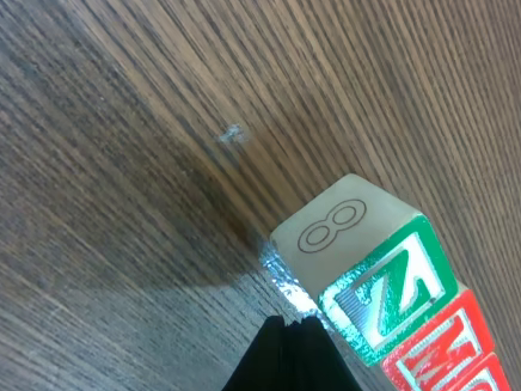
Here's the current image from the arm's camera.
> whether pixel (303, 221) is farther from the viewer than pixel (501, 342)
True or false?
false
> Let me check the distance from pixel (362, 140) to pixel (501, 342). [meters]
0.125 m
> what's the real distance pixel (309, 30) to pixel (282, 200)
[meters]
0.042 m
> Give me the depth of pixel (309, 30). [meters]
0.091 m
